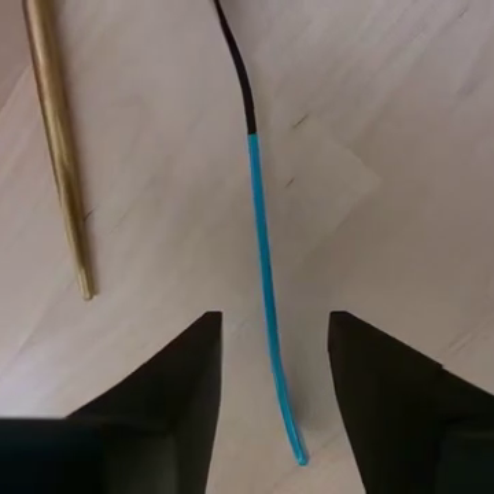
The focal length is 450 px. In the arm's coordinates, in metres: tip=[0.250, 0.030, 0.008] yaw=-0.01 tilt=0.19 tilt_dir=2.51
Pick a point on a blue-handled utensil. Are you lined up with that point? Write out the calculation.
Blue-handled utensil: pixel (262, 247)
Where the gripper would land: (279, 301)
Error right in the image ≈ -0.005 m
Error up in the image ≈ 0.016 m
Image right, in the arm's axes = (cos(yaw), sin(yaw)) = (cos(-0.01), sin(-0.01)) = (1.000, -0.010)
Image up, in the arm's axes = (-sin(yaw), cos(yaw)) = (0.010, 1.000)
Move = error right × image right + error up × image up = -0.005 × (1.000, -0.010) + 0.016 × (0.010, 1.000) = (-0.005, 0.016) m
Target = tip + move = (0.250, 0.030) + (-0.005, 0.016) = (0.245, 0.046) m
Length of the move = √((-0.005)² + 0.016²) = 0.017 m
Lined up (within 0.02 m)? 0.017 < 0.02, so yes
